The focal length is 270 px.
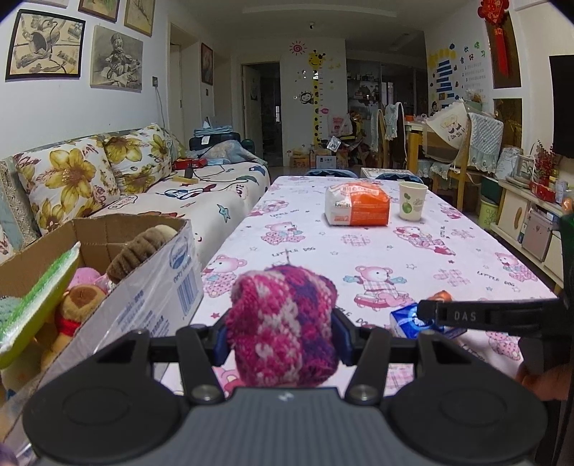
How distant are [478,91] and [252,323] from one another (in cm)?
277.4

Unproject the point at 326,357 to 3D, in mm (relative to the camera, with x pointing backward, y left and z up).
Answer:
(-113, -19, -47)

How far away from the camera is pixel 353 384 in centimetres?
6.4

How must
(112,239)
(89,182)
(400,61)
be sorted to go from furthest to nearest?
(400,61), (89,182), (112,239)

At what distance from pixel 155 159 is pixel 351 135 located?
3121mm

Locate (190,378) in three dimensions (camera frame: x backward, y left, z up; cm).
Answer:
(-6.5, 2.6, -3.5)

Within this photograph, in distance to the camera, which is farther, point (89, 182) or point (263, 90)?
point (263, 90)

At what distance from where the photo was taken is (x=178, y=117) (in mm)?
2410

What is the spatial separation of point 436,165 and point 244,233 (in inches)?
76.96

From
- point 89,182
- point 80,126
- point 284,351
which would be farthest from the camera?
point 80,126

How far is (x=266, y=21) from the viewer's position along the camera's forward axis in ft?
7.752

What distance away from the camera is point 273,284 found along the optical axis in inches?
4.54

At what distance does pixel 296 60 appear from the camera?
10.340ft

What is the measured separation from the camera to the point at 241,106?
3.644 metres

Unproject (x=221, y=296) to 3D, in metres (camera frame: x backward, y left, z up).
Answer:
(-0.309, 0.075, -0.053)

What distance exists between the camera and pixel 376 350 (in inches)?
3.23

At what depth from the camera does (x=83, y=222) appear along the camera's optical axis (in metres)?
0.287

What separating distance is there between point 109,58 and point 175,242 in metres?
1.696

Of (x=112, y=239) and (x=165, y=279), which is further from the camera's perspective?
(x=112, y=239)

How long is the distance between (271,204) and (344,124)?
137.99 inches

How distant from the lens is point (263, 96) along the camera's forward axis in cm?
407.7

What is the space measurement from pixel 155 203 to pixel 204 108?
2.117m

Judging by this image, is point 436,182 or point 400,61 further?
point 400,61
